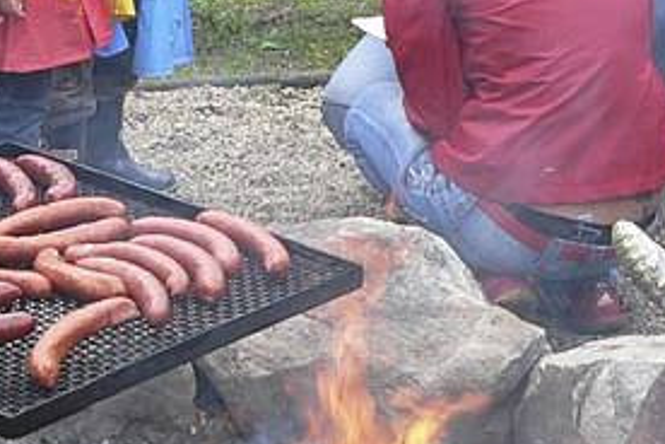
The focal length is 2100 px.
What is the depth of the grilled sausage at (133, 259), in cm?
343.8
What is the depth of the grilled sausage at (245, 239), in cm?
352.1
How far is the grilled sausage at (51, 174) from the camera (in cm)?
379.3
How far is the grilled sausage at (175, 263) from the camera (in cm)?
341.6
